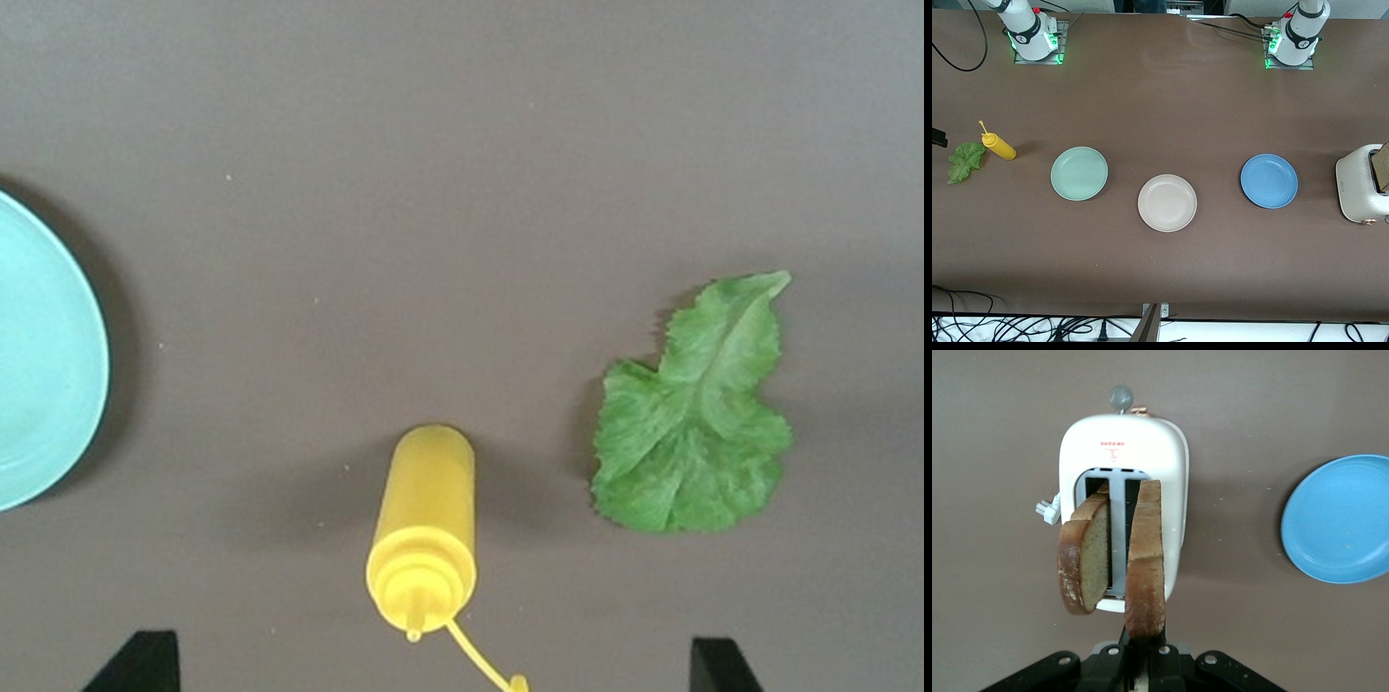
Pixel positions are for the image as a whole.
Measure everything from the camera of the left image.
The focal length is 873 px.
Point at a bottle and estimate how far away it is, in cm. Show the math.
Location: (421, 531)
Edges: (371, 592), (477, 567)
Size in the image = √((477 − 371)² + (592 − 567)²) = 109 px
Actual size ≈ 4.7 cm
Distance from the camera = focal length × actual size / size in the image = 873 × 4.7 / 109 = 37.6 cm
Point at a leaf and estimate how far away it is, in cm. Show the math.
Location: (689, 438)
Edges: (692, 297), (692, 531)
Size in the image = 531 − 297 = 234 px
Actual size ≈ 14.1 cm
Distance from the camera = focal length × actual size / size in the image = 873 × 14.1 / 234 = 52.6 cm
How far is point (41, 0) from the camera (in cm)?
43.7
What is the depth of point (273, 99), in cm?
45.3
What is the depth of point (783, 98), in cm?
46.1
